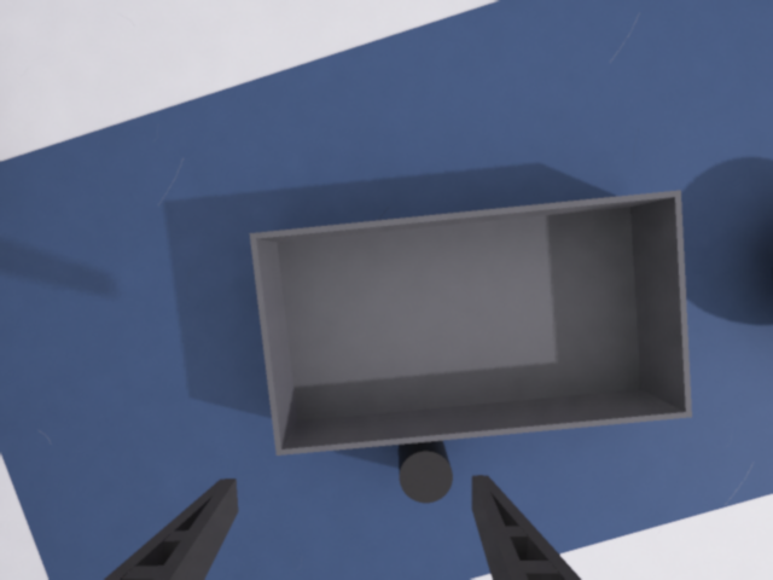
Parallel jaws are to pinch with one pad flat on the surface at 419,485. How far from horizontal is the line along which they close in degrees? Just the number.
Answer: 90
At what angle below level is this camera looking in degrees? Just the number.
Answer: 86
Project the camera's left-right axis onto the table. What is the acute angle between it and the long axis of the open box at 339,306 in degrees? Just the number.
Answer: 6
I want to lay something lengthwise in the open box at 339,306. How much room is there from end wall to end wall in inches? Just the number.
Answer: 7
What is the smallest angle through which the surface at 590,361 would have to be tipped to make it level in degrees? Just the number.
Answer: 0
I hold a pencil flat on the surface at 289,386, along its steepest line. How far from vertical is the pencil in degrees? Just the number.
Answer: 2
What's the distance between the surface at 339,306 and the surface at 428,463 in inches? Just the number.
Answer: 3
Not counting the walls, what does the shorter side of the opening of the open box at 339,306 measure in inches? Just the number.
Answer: 4
